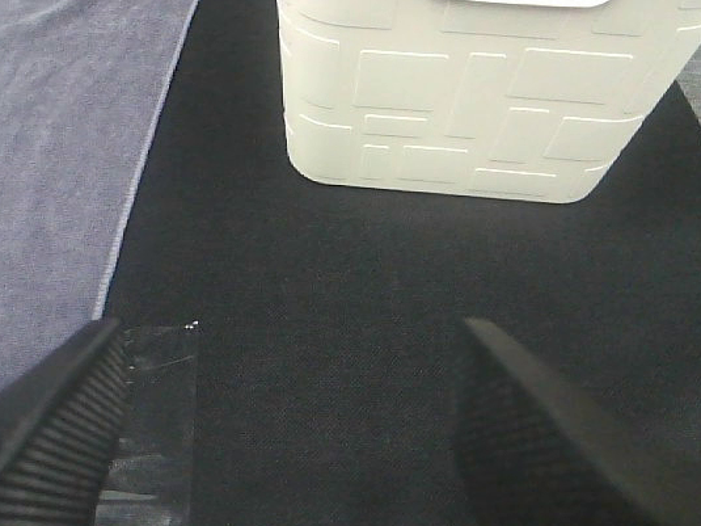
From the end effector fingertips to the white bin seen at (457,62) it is 25 cm.
